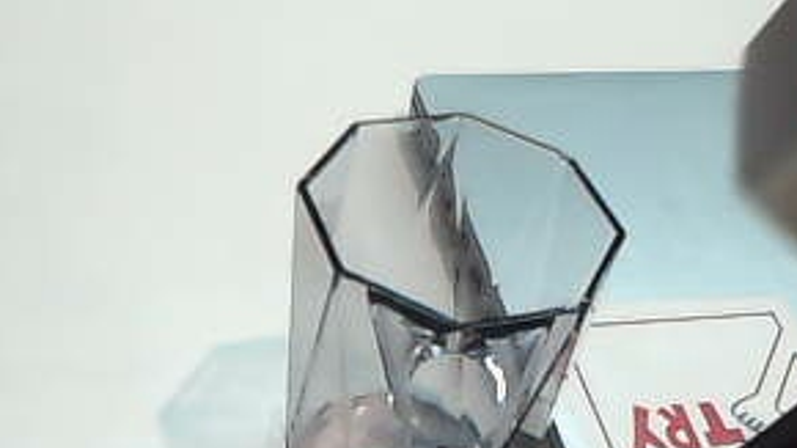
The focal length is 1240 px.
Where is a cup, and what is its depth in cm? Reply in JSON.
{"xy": [454, 243], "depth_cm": 35.1}
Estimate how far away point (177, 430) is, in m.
0.368
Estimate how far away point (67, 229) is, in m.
0.427
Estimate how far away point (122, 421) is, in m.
0.368
